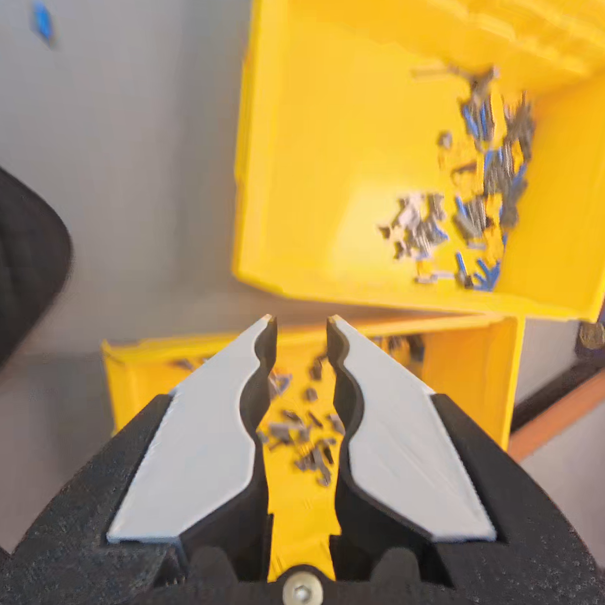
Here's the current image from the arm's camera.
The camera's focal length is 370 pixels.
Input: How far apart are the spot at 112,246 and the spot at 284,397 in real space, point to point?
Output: Between the spot at 112,246 and the spot at 284,397, the distance is 178 millimeters.
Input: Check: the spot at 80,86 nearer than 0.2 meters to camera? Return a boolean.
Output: false
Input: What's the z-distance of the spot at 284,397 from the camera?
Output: The camera is separated from the spot at 284,397 by 320 millimeters.
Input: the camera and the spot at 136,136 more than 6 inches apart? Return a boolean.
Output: true
